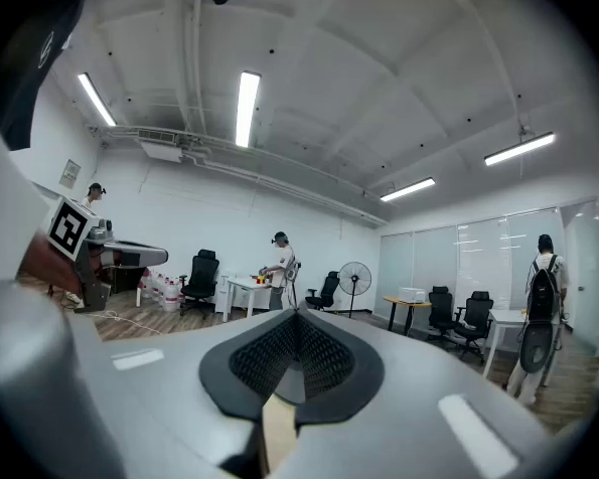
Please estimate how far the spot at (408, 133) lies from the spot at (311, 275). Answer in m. 3.839 meters.
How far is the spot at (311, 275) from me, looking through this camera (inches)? 147.9 inches.
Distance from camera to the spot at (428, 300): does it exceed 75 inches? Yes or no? Yes.
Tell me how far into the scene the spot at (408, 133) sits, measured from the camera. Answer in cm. 225.6 centimeters.
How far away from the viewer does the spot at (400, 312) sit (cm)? 321.7 centimeters.
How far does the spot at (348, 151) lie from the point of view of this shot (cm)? 319.4 centimeters.
